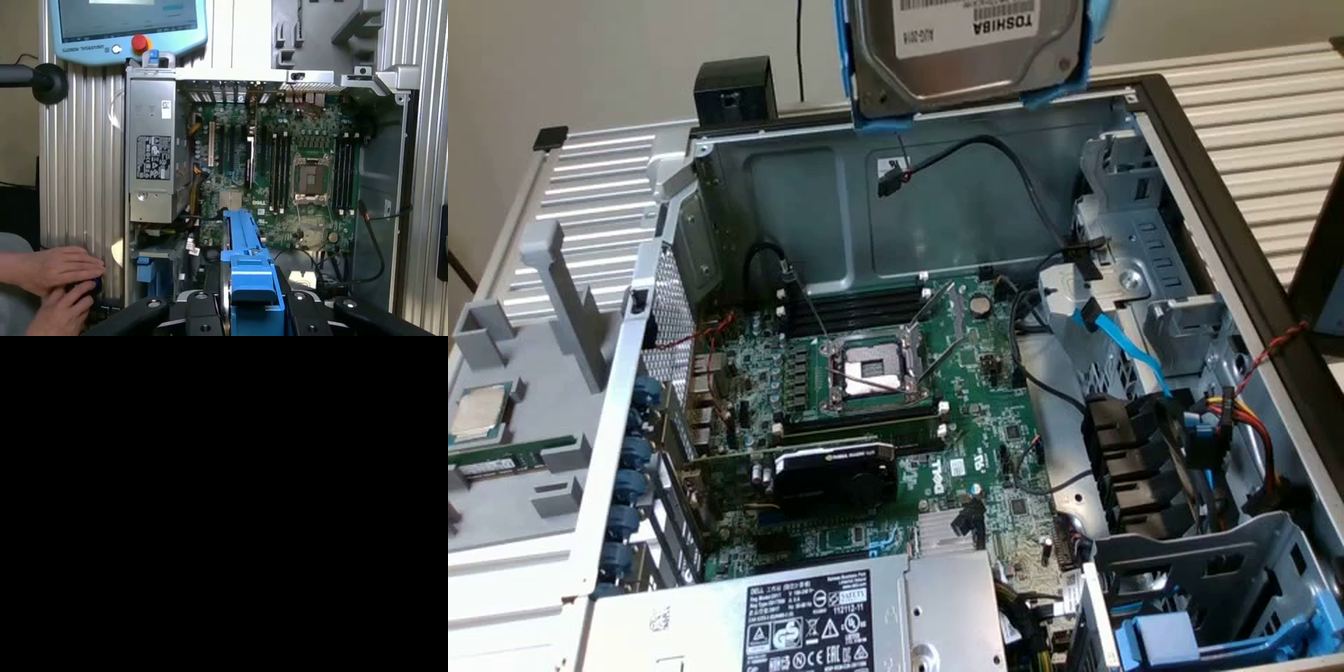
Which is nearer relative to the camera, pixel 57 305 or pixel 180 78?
pixel 180 78

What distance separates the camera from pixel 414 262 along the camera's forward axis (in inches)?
22.57

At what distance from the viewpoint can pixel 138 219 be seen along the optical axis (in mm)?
414

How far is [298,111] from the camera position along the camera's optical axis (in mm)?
534

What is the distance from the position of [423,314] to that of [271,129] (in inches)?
20.13

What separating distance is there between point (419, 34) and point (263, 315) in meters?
0.660

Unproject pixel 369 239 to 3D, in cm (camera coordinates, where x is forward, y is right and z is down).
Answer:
(48.8, 26.0, 12.2)

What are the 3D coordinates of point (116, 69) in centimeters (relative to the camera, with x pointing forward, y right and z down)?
(57.0, -22.3, -21.2)

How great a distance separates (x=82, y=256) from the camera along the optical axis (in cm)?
56.2

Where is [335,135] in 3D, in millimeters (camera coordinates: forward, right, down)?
(534, 217, -70)

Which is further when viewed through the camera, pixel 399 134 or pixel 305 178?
pixel 305 178

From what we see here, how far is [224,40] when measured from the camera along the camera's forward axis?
0.550 m

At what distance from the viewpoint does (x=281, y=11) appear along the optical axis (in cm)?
53.7

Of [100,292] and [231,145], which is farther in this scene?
[100,292]

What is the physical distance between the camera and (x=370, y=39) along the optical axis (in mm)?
536

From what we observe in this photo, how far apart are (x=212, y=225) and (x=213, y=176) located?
99mm

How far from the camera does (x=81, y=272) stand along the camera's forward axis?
0.539 metres

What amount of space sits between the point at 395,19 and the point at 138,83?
515 millimetres

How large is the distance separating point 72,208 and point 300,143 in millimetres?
502

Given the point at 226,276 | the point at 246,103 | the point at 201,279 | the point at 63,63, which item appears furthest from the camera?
the point at 63,63

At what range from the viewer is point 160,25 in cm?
51.8

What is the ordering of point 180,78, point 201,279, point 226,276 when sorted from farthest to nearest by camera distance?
point 201,279, point 180,78, point 226,276

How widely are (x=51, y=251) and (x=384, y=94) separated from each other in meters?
0.655
